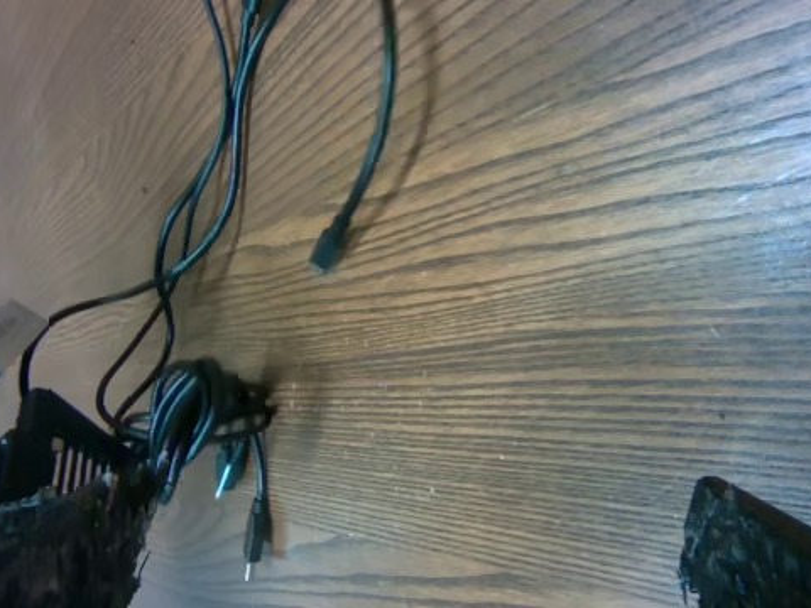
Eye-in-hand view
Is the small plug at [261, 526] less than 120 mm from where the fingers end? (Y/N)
N

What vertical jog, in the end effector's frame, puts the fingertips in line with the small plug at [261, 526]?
190 mm down

